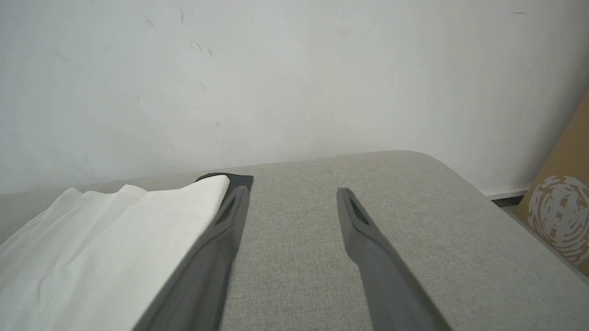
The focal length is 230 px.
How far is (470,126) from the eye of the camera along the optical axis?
22.47 inches

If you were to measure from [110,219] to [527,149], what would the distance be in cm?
97.9

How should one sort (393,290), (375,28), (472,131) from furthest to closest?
1. (472,131)
2. (375,28)
3. (393,290)

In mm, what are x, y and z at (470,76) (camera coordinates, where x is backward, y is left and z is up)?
(-504, -405, 202)

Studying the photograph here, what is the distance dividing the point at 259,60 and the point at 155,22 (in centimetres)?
20.1

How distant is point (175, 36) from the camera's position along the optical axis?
0.425 m

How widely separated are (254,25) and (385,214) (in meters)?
0.406

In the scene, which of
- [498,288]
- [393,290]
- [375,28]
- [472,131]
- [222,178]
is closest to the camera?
[393,290]

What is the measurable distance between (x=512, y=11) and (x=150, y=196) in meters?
0.773

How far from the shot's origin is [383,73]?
0.491 metres

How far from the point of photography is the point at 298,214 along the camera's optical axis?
288mm

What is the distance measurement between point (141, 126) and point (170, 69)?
15.8cm

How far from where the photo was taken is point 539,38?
46.4cm

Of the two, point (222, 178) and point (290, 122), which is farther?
point (290, 122)

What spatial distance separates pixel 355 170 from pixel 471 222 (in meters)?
0.166

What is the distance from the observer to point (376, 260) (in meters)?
0.070

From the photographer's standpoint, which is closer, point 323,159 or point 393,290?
point 393,290

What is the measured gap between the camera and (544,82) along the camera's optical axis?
517 mm

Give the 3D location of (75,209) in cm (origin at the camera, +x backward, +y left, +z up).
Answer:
(-33.5, 33.5, -7.0)

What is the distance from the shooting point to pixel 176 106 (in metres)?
0.499

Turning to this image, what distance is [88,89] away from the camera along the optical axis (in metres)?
0.464

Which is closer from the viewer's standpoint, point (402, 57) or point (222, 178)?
point (222, 178)

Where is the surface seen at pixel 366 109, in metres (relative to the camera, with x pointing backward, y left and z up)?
(-0.532, -0.171, 0.129)
